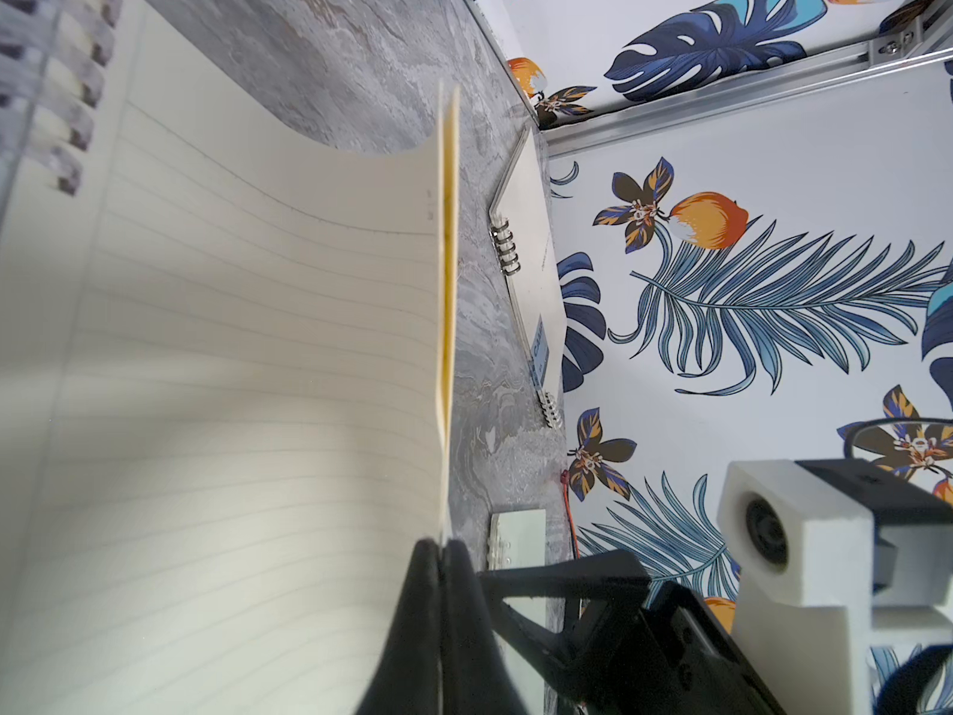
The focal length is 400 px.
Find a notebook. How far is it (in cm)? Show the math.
Location: (534, 269)
Endpoints: (510, 160), (553, 426)
Apparent span = sqrt((553 - 510)^2 + (426 - 160)^2) = 269 px
Real span: about 27.1 cm
Depth = focal length * real span / apparent span = 400 * 27.1 / 269 = 40.3 cm
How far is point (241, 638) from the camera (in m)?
0.116
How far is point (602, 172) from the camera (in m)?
0.604
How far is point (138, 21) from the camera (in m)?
0.098
